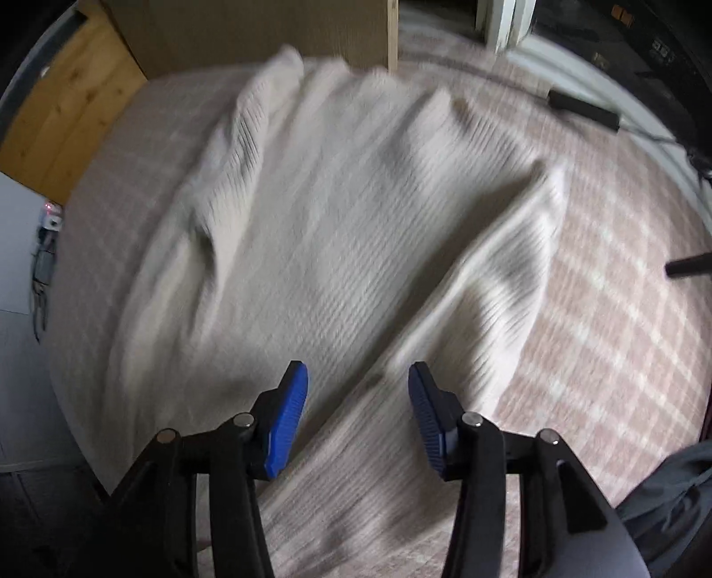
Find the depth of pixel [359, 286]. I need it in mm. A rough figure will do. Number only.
151
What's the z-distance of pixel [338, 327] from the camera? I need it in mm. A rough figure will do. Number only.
149
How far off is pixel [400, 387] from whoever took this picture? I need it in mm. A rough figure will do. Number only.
128
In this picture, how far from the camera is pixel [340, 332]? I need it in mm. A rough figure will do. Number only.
148
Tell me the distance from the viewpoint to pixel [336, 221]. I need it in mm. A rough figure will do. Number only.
161
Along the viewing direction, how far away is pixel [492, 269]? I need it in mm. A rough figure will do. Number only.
129
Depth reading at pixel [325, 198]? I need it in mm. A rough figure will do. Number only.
167
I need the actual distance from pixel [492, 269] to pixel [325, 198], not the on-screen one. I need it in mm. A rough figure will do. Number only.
110
